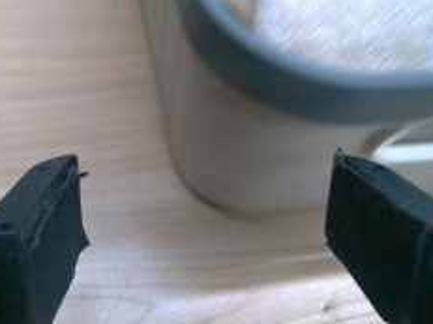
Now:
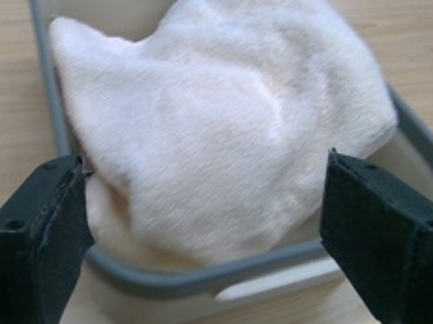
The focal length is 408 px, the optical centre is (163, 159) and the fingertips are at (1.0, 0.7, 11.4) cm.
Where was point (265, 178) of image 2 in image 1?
out of view
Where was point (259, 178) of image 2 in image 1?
out of view
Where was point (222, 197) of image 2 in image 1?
[384, 24]
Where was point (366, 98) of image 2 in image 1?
out of view
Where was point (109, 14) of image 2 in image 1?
out of view
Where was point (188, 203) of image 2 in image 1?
[338, 21]
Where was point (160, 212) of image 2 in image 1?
[299, 27]
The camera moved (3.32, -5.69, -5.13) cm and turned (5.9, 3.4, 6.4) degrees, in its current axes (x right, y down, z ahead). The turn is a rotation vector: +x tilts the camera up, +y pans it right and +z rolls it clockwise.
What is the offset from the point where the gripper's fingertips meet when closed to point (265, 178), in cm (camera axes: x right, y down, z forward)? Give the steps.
Match in image 1: out of view, so can't triangulate
Depth ≈ 19.8 cm
Right of the camera = (x - centre x) · depth / focal length = (265 - 163) · 19.8 / 408 = 5.0 cm
Down from the camera = (y - centre y) · depth / focal length = (178 - 159) · 19.8 / 408 = 0.9 cm
From the fingertips = (right, down, depth) - fingertips = (5.0, 0.9, 19.8) - (1.0, 0.7, 11.4) = (4.0, 0.2, 8.4) cm
Would the fingertips close on that exact spot? no
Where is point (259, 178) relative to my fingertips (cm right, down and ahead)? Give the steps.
Match in image 1: out of view, so can't triangulate
Depth ≈ 19.7 cm
Right of the camera = (x - centre x) · depth / focal length = (259 - 163) · 19.7 / 408 = 4.6 cm
Down from the camera = (y - centre y) · depth / focal length = (178 - 159) · 19.7 / 408 = 0.9 cm
From the fingertips = (right, down, depth) - fingertips = (4.6, 0.9, 19.7) - (1.0, 0.7, 11.4) = (3.6, 0.2, 8.3) cm
Would the fingertips close on that exact spot? no
